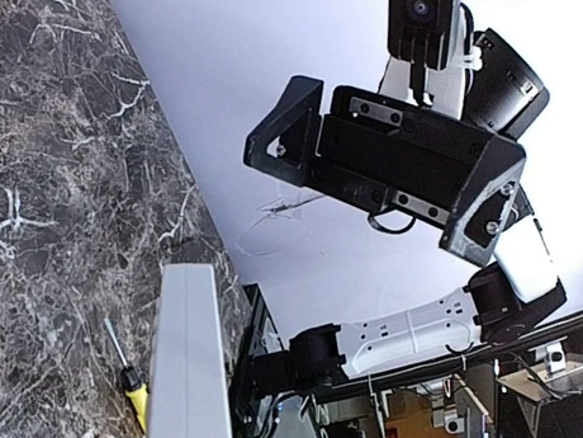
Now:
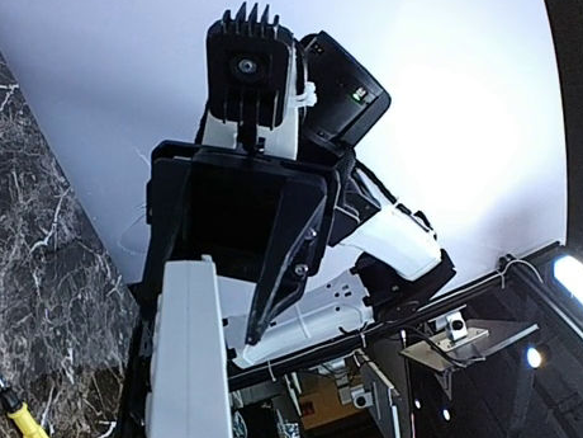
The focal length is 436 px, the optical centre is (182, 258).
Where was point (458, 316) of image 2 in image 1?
[558, 348]
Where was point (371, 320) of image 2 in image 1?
[478, 341]
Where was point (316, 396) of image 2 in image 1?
[401, 423]
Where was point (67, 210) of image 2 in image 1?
[192, 206]
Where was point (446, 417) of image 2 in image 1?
out of view
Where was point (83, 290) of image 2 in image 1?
hidden
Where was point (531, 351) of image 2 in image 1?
out of view
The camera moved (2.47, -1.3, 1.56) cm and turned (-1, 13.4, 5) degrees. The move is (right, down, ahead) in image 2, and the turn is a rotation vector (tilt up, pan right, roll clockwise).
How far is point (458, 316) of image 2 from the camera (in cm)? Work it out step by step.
Same point in image 1: (558, 348)
Lens distortion: too large to triangulate
Estimated depth ≈ 79.8 cm
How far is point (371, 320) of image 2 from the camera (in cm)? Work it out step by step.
Same point in image 1: (478, 341)
Lens distortion: too large to triangulate
Estimated depth ≈ 52.3 cm
